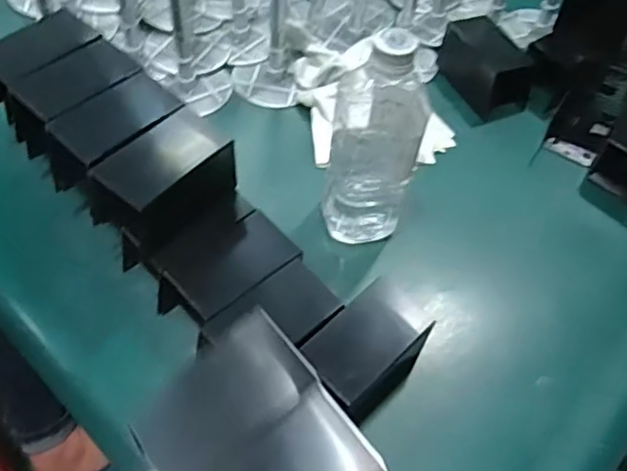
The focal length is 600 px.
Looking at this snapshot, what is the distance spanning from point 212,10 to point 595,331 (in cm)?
54.5

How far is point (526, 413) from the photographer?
456mm

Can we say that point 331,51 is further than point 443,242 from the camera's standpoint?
Yes

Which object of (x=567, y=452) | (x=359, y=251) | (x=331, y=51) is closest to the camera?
(x=567, y=452)

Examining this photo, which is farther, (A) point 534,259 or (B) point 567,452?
(A) point 534,259

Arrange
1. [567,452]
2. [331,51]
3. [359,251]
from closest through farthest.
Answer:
1. [567,452]
2. [359,251]
3. [331,51]

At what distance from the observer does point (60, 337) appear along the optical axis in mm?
488

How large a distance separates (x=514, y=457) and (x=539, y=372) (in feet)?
0.238

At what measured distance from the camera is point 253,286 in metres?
0.454

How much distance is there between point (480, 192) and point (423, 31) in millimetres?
247

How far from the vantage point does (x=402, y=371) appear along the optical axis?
0.473 meters

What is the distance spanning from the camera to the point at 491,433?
17.61 inches

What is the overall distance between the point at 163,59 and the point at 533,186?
419 millimetres

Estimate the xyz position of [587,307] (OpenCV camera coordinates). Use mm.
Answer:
(231, 61, 508)

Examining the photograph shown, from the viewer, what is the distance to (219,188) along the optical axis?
483 millimetres

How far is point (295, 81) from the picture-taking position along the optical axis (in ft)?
2.165

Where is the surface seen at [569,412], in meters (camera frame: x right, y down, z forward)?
(0.194, 0.134, 0.457)

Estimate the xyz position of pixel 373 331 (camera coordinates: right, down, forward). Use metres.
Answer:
(0.043, 0.070, 0.436)

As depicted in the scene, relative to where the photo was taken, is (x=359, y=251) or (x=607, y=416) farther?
(x=359, y=251)

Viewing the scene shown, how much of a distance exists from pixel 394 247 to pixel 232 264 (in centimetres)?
16.2

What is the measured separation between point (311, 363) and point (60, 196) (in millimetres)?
289

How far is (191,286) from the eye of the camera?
452mm

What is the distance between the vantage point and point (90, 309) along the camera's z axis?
49.7 centimetres
